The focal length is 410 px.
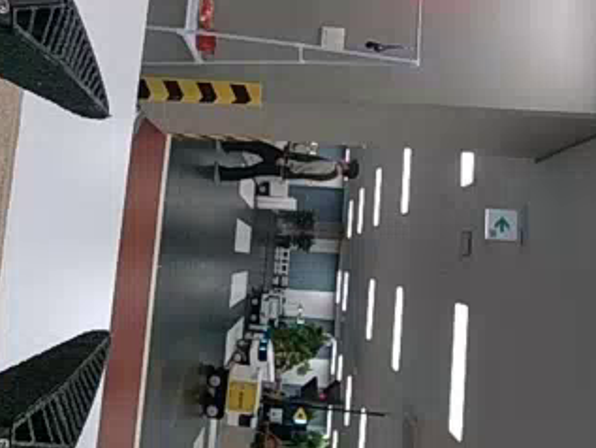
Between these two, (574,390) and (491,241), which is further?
(491,241)

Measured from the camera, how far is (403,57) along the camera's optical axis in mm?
2199

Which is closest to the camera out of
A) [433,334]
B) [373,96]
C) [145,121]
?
[373,96]

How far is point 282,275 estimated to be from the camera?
1044.8 cm

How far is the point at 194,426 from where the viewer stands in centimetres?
480.0

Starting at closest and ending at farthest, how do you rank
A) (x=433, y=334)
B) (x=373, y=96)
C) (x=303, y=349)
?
(x=373, y=96), (x=433, y=334), (x=303, y=349)

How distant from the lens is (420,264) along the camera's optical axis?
18.778 feet

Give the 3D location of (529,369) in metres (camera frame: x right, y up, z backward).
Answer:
(1.590, -1.006, -2.900)

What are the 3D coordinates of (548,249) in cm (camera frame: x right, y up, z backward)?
(165.4, -16.8, -279.5)

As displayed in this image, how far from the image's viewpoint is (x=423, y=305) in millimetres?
5394

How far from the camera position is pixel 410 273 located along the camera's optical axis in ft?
20.34

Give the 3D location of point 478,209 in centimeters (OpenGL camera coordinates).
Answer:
(169.2, 13.4, -393.9)

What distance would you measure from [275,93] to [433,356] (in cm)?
391.3

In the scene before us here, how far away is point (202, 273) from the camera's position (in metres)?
4.77

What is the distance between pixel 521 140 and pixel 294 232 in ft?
26.04

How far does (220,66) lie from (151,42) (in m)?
0.41

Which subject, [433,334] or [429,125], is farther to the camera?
[433,334]

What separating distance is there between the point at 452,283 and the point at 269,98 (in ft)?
10.48

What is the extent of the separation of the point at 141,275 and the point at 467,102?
2401 mm

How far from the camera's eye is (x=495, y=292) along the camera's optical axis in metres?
3.48

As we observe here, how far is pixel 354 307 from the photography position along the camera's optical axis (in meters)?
9.33

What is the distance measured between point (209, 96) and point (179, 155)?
1.49 m

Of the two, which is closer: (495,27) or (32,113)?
(32,113)
